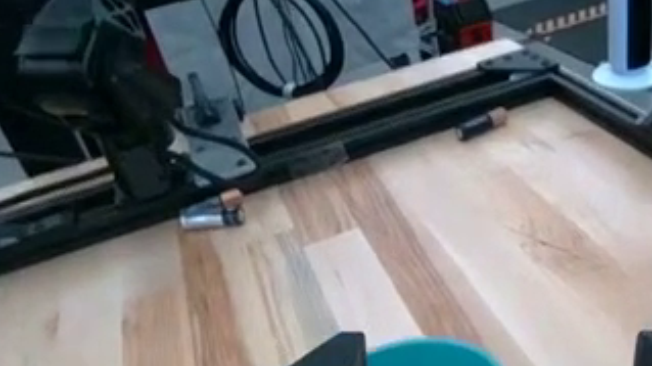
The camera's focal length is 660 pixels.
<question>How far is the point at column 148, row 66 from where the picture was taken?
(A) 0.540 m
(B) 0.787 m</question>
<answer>(A) 0.540 m</answer>
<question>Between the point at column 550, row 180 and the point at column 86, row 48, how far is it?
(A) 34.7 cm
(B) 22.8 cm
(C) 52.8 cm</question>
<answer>(A) 34.7 cm</answer>
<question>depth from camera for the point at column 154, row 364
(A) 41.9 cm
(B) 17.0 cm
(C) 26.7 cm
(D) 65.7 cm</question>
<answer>(A) 41.9 cm</answer>
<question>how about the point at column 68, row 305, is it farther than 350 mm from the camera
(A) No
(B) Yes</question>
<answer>(B) Yes</answer>
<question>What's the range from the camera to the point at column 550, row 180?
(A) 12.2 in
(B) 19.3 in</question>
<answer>(B) 19.3 in</answer>
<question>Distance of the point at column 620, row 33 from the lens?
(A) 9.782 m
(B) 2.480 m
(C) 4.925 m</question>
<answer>(B) 2.480 m</answer>
